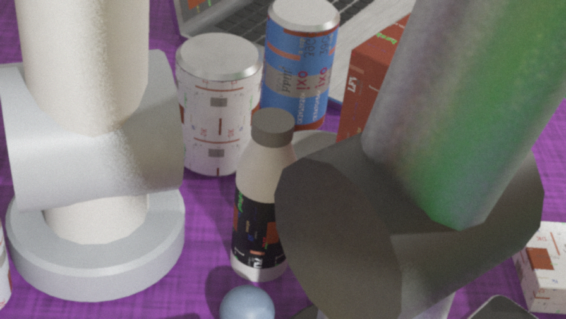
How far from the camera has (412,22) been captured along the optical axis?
0.334 meters

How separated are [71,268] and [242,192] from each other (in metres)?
0.135

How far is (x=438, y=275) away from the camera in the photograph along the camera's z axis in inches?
14.89

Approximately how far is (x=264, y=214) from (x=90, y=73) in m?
0.168

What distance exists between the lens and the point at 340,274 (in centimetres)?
40.1

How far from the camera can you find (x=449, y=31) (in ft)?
1.009

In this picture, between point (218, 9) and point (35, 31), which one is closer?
point (35, 31)

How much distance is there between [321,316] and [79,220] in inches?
7.83

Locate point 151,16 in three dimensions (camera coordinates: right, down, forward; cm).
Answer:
(-15.5, -16.7, 91.7)

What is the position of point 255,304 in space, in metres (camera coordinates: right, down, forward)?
(-0.019, 0.101, 0.545)

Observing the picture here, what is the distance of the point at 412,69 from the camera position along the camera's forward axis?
0.334 metres

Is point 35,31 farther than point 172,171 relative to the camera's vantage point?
No

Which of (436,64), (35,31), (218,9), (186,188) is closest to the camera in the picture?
(436,64)

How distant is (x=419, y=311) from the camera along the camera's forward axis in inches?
15.45

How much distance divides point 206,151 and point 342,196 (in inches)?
12.65

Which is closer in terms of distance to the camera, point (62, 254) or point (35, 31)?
point (35, 31)

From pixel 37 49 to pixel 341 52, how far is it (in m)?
0.460

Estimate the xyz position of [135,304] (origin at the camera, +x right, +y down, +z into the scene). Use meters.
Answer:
(-0.110, 0.108, 0.583)

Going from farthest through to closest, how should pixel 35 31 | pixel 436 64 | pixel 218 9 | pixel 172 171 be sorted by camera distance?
pixel 218 9, pixel 172 171, pixel 35 31, pixel 436 64

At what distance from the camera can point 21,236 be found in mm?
578

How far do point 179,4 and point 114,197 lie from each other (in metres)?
0.361

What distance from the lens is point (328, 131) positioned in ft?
2.538

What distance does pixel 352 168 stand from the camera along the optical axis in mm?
373
